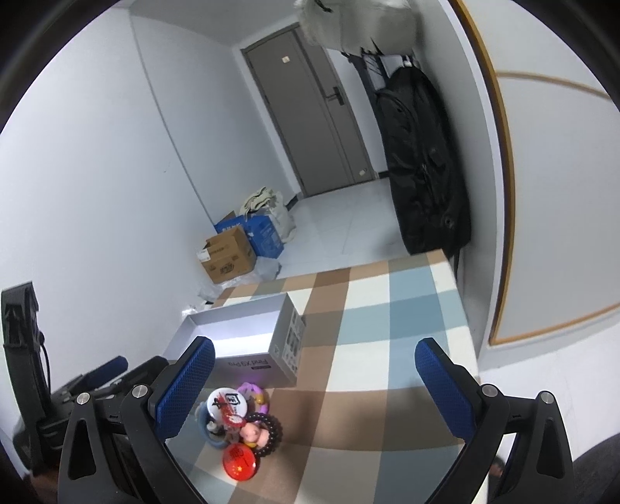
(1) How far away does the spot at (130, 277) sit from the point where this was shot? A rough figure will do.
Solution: 34 inches, roughly.
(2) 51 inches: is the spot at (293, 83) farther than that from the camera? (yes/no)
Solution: yes
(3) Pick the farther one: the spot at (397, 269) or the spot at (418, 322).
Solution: It would be the spot at (397, 269).
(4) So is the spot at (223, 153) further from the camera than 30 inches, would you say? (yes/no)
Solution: yes
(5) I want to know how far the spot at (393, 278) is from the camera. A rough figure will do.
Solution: Roughly 13 inches from the viewpoint.
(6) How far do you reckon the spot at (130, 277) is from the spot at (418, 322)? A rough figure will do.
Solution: I'd say 45 inches.
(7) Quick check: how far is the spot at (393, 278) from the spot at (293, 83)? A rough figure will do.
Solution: Around 99 inches.
